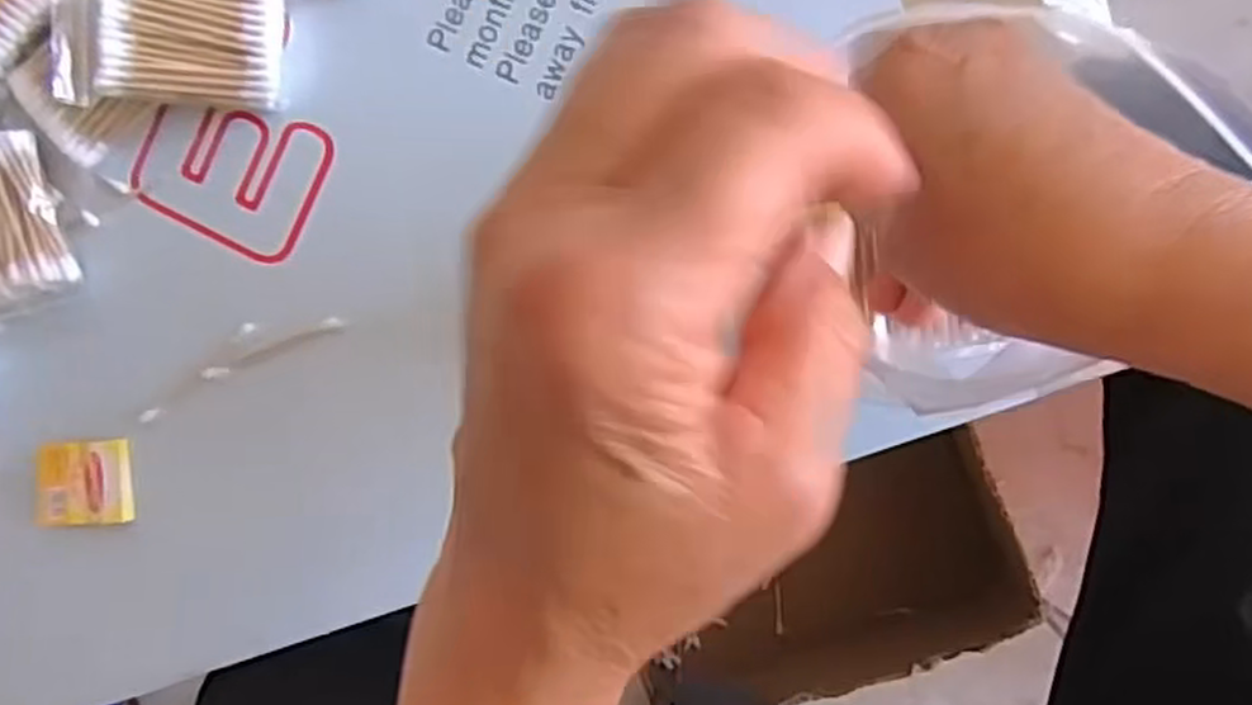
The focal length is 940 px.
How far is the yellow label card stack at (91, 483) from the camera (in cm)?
46.2
